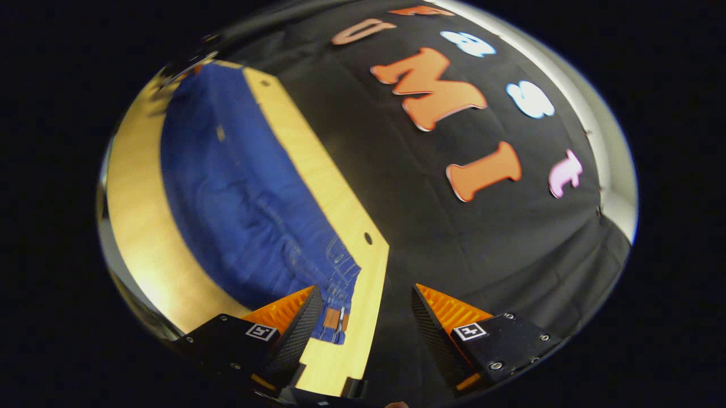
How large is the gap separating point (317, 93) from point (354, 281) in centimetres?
72.9

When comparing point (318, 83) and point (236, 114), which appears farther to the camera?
point (318, 83)

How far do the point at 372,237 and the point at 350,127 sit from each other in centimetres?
45.9

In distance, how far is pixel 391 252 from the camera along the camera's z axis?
0.751 metres

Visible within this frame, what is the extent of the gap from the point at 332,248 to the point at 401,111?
20.09 inches

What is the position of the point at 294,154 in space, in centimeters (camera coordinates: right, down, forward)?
(-20.1, -17.6, 47.9)

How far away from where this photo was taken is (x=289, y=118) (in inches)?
21.80

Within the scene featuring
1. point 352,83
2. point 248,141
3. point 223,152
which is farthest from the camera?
point 352,83

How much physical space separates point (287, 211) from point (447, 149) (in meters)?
0.506

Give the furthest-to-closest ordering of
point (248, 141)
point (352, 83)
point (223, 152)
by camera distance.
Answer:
1. point (352, 83)
2. point (248, 141)
3. point (223, 152)

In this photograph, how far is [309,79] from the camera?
1.708 feet

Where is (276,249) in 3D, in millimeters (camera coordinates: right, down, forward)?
(-144, 77, 268)

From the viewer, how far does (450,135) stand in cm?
49.0

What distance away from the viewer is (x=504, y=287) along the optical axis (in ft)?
1.451

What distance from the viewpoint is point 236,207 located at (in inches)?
9.02

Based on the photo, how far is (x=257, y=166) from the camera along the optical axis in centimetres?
31.2

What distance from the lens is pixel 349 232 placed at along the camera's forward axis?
21.10 inches

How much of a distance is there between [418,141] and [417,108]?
0.128m

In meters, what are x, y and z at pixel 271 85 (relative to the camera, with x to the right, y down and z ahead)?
(-0.396, -0.601, 0.526)

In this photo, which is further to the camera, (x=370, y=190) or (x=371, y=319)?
(x=370, y=190)

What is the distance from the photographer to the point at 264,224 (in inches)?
10.41

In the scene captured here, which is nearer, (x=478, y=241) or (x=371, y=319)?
(x=371, y=319)

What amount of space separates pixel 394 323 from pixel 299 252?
0.570m
